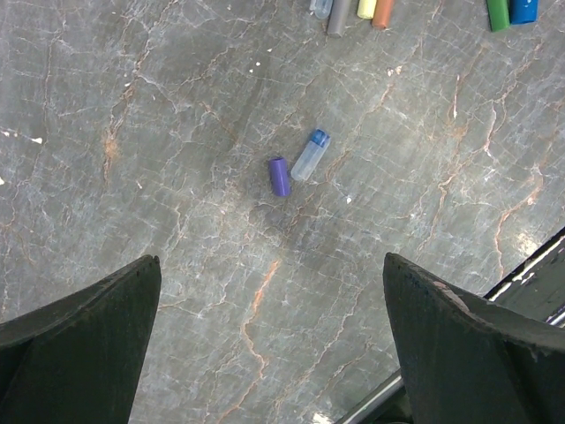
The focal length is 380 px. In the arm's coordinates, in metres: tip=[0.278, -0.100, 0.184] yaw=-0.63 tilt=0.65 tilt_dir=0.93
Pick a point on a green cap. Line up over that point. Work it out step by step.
Green cap: pixel (496, 26)
Going straight down, the gripper lands at: (269, 188)
Gap right in the picture: about 0.176 m
Gap up in the picture: about 0.125 m
Picture right, in the arm's axes = (cos(yaw), sin(yaw)) = (cos(-0.63), sin(-0.63)) = (0.808, -0.589)
Picture up, in the arm's axes = (-sin(yaw), cos(yaw)) = (0.589, 0.808)
Move = gap right * picture right + gap up * picture up = 0.176 * (0.808, -0.589) + 0.125 * (0.589, 0.808) = (0.216, -0.003) m
Goal = tip + move = (0.278, -0.100) + (0.216, -0.003) = (0.494, -0.103) m
Length of the move = sqrt(0.216^2 + (-0.003)^2) = 0.216 m
Lined up before moving (within 0.02 m)? 0.216 >= 0.02, so no
